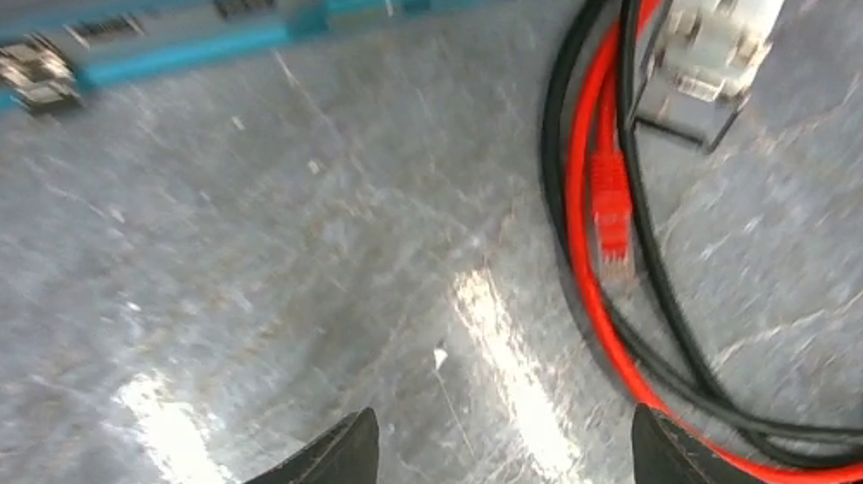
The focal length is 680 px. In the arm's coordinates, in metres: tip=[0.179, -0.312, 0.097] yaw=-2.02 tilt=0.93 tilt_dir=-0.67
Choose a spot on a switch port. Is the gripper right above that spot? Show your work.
Switch port: at (19, 74)
Where the gripper would land: (440, 403)
Gap right in the picture ≈ -0.116 m
Gap up in the picture ≈ 0.091 m
Picture right, in the arm's axes = (cos(yaw), sin(yaw)) = (cos(-2.02), sin(-2.02)) = (-0.434, -0.901)
Picture up, in the arm's axes = (-sin(yaw), cos(yaw)) = (0.901, -0.434)
Move = gap right × picture right + gap up × picture up = -0.116 × (-0.434, -0.901) + 0.091 × (0.901, -0.434) = (0.132, 0.065) m
Target = tip + move = (0.179, -0.312) + (0.132, 0.065) = (0.311, -0.247) m
Distance to move = √(0.132² + 0.065²) = 0.147 m
Lined up (within 0.02 m)? 0.147 ≥ 0.02, so no
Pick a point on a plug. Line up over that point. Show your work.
Plug: at (607, 204)
Where the gripper would land: (440, 403)
Gap right in the picture ≈ 0.052 m
Gap up in the picture ≈ 0.066 m
Picture right, in the arm's axes = (cos(yaw), sin(yaw)) = (cos(-2.02), sin(-2.02)) = (-0.434, -0.901)
Picture up, in the arm's axes = (-sin(yaw), cos(yaw)) = (0.901, -0.434)
Move = gap right × picture right + gap up × picture up = 0.052 × (-0.434, -0.901) + 0.066 × (0.901, -0.434) = (0.037, -0.075) m
Target = tip + move = (0.179, -0.312) + (0.037, -0.075) = (0.216, -0.387) m
Distance to move = √(0.037² + (-0.075)²) = 0.084 m
Already lined up (within 0.02 m)? 0.084 ≥ 0.02, so no
